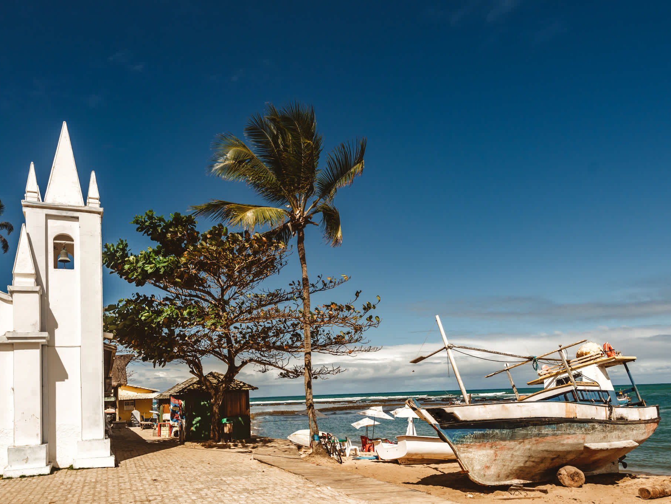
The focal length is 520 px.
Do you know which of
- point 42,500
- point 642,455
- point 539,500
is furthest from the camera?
point 642,455

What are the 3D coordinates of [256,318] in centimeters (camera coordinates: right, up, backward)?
(-266, -224, -1742)

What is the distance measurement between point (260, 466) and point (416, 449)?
25.4 ft

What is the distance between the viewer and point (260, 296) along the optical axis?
1847 cm

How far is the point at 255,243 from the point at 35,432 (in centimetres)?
830

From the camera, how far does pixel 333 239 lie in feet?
60.4

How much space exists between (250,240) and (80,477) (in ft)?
28.2

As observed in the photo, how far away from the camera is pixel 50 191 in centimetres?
1389

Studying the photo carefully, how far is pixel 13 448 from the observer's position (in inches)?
458

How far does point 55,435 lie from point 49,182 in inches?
260

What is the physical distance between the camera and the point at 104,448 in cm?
1289

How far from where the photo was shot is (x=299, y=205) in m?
17.8

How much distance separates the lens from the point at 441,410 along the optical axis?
1307cm

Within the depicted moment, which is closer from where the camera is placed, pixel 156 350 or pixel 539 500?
pixel 539 500

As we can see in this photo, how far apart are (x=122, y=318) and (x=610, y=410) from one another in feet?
51.9

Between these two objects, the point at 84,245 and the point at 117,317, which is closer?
the point at 84,245

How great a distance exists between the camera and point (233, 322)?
1735 cm

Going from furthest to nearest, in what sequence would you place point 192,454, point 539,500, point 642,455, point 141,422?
point 141,422 > point 642,455 > point 192,454 > point 539,500

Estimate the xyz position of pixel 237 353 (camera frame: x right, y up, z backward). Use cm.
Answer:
(-355, -367, -1870)

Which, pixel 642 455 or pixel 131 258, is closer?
pixel 131 258

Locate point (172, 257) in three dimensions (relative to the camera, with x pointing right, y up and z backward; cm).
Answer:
(-556, -18, -1760)

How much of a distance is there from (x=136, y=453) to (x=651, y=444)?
89.8 feet

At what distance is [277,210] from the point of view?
17.4 meters
